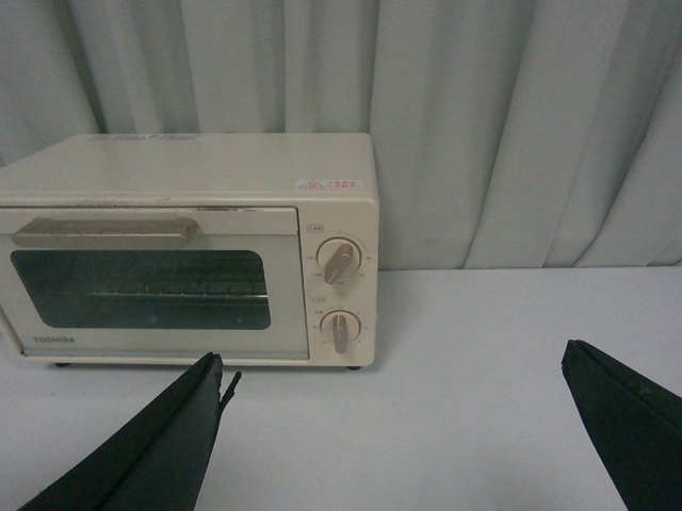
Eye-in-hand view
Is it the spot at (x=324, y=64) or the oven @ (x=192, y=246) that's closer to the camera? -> The oven @ (x=192, y=246)
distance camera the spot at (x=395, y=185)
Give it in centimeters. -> 53.9 centimeters
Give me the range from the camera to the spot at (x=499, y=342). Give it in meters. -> 0.495 meters
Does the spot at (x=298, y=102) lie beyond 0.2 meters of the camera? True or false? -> True
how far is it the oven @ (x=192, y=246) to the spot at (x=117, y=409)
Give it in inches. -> 7.6 inches
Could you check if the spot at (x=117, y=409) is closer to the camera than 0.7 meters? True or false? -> True
